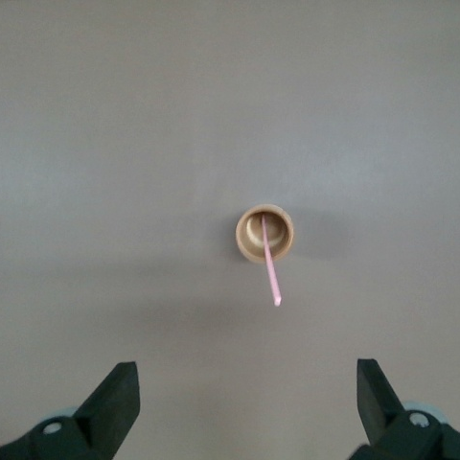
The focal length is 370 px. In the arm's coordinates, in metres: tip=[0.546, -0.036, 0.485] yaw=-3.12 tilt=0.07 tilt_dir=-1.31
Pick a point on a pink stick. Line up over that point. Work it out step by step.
Pink stick: at (270, 262)
Going straight down, the gripper lands at: (267, 259)
Gap right in the picture ≈ 0.005 m
Gap up in the picture ≈ -0.003 m
Picture right, in the arm's axes = (cos(yaw), sin(yaw)) = (cos(-3.12), sin(-3.12)) = (-1.000, -0.022)
Picture up, in the arm's axes = (-sin(yaw), cos(yaw)) = (0.022, -1.000)
Move = gap right × picture right + gap up × picture up = 0.005 × (-1.000, -0.022) + (-0.003) × (0.022, -1.000) = (-0.005, 0.003) m
Target = tip + move = (0.546, -0.036) + (-0.005, 0.003) = (0.541, -0.033) m
Distance to move = √((-0.005)² + 0.003²) = 0.006 m
Lined up already (within 0.02 m)? 0.006 < 0.02, so yes
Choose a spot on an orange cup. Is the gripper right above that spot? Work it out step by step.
Orange cup: at (265, 233)
Going straight down, the gripper lands at: (267, 259)
Gap right in the picture ≈ -0.002 m
Gap up in the picture ≈ 0.036 m
Picture right, in the arm's axes = (cos(yaw), sin(yaw)) = (cos(-3.12), sin(-3.12)) = (-1.000, -0.022)
Picture up, in the arm's axes = (-sin(yaw), cos(yaw)) = (0.022, -1.000)
Move = gap right × picture right + gap up × picture up = -0.002 × (-1.000, -0.022) + 0.036 × (0.022, -1.000) = (0.003, -0.036) m
Target = tip + move = (0.546, -0.036) + (0.003, -0.036) = (0.549, -0.072) m
Distance to move = √(0.003² + (-0.036)²) = 0.036 m
Lined up (within 0.02 m)? 0.036 ≥ 0.02, so no
